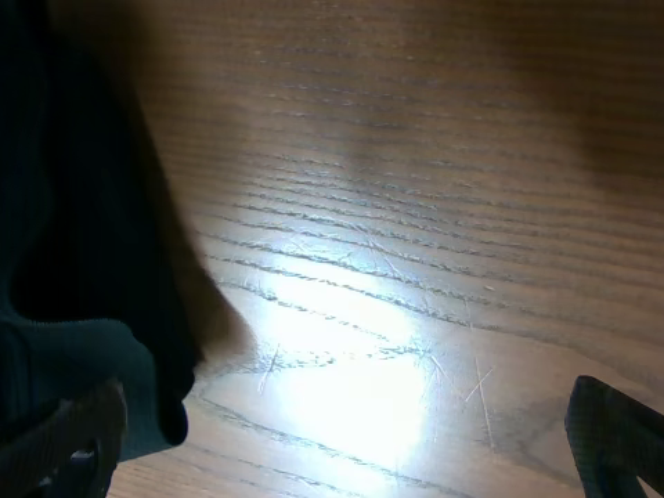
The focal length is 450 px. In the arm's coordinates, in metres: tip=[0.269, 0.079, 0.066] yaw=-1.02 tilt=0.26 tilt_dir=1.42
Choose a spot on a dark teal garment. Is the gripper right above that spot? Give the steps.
Dark teal garment: at (8, 132)
Where the gripper would land: (386, 285)
Gap right in the image: about -0.140 m
Gap up in the image: about 0.055 m
Image right, in the arm's axes = (cos(yaw), sin(yaw)) = (cos(-1.02), sin(-1.02)) = (0.523, -0.852)
Image up, in the arm's axes = (-sin(yaw), cos(yaw)) = (0.852, 0.523)
Move = gap right * image right + gap up * image up = -0.140 * (0.523, -0.852) + 0.055 * (0.852, 0.523) = (-0.026, 0.148) m
Target = tip + move = (0.269, 0.079) + (-0.026, 0.148) = (0.243, 0.227) m
Distance to move = sqrt((-0.026)^2 + 0.148^2) = 0.150 m
Lined up (within 0.02 m)? 0.150 >= 0.02, so no
